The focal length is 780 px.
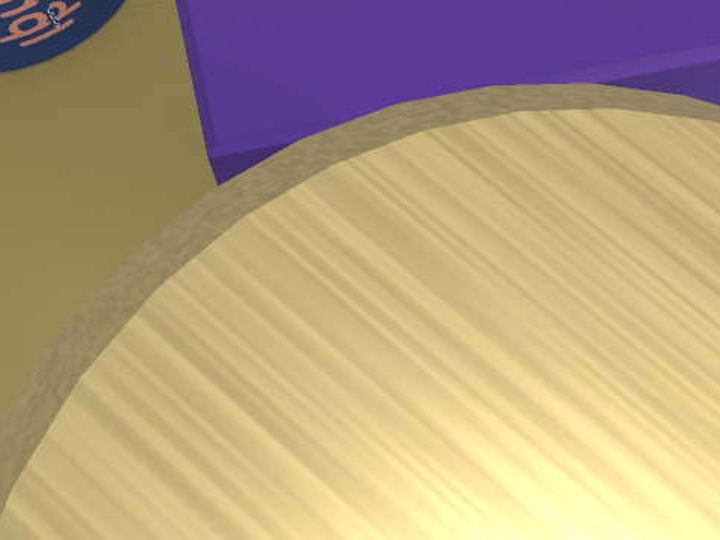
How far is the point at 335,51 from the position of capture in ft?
0.315

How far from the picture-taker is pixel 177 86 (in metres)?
0.167

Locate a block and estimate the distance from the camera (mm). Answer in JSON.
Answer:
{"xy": [456, 45], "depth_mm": 97}

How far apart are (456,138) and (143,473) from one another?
2.4cm

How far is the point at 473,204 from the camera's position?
0.043 m

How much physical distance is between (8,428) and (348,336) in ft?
0.060

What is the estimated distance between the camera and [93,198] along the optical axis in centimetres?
15.9

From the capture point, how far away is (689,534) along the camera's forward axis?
0.038 metres

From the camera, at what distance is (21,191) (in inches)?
6.26

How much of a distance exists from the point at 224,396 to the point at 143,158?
0.431 feet

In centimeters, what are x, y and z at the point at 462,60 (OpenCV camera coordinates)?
(1.3, -2.6, 9.6)

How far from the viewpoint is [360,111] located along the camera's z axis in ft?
0.308

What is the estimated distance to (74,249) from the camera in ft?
0.512

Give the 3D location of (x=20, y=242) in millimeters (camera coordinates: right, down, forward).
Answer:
(-66, -5, 156)
